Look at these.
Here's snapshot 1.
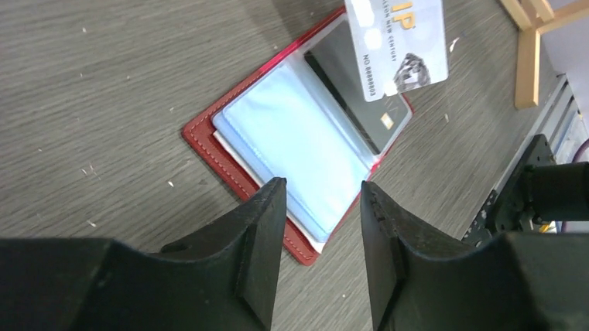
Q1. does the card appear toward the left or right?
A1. right

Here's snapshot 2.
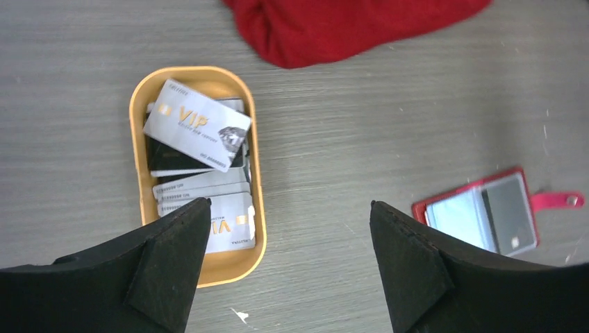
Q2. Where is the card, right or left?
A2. left

